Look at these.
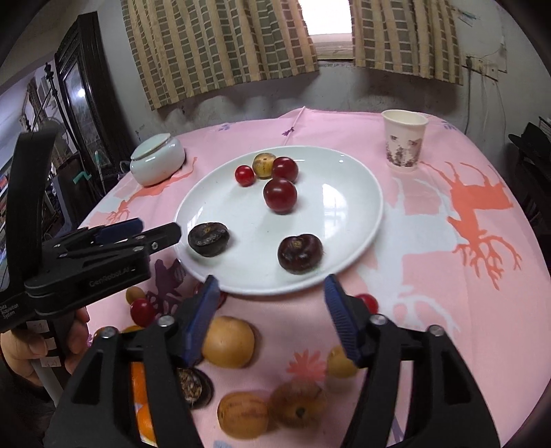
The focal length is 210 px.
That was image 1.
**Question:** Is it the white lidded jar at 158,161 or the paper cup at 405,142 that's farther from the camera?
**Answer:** white lidded jar

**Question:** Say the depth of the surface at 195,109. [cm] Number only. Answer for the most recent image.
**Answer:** 98.2

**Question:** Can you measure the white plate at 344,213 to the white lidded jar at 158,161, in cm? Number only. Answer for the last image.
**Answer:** 37.8

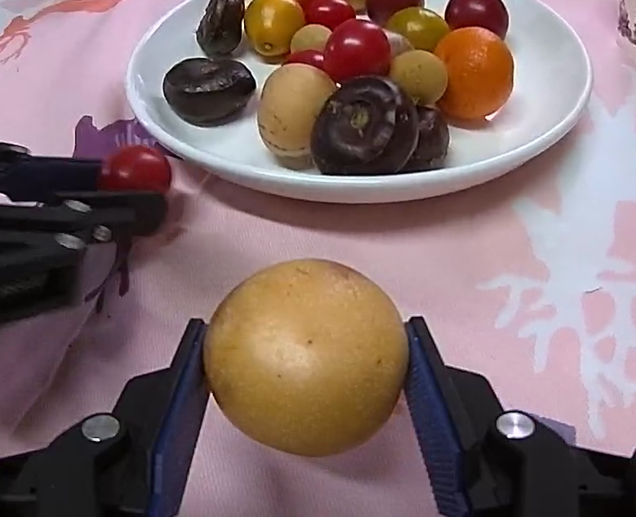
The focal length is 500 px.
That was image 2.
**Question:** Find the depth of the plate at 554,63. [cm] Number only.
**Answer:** 24.4

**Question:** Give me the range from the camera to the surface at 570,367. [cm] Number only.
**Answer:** 15.7

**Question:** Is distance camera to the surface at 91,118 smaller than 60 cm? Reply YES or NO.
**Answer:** YES

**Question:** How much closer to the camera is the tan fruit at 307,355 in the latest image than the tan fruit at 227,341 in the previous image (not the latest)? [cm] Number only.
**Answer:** 4.3

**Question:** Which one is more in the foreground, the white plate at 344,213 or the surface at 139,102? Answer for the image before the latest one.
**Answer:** white plate at 344,213

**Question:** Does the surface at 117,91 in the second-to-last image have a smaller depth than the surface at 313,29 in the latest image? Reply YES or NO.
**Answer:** NO

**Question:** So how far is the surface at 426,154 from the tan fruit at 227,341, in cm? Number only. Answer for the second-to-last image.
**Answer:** 40.0

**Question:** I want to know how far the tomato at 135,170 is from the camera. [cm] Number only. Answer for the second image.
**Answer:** 18.6

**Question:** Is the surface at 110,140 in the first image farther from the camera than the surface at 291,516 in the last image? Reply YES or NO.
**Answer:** YES

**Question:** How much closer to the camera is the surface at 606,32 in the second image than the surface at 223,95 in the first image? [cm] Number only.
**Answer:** 60.6

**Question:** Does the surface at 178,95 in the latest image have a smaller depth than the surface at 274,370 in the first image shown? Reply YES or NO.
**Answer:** NO

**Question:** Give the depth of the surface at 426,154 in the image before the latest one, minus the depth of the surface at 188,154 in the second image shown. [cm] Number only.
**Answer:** 9.7

